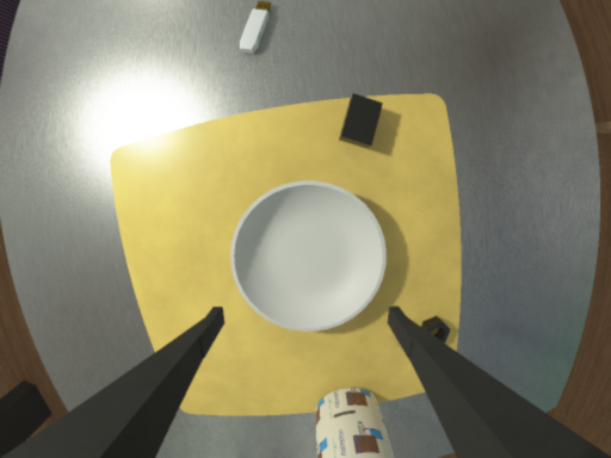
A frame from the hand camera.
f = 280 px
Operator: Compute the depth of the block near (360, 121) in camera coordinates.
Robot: 199mm
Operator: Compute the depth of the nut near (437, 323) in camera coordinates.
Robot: 229mm
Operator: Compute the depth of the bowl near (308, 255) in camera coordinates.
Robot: 229mm
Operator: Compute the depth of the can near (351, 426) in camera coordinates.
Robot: 197mm
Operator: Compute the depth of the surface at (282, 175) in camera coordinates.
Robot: 224mm
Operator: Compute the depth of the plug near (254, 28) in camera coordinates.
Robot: 195mm
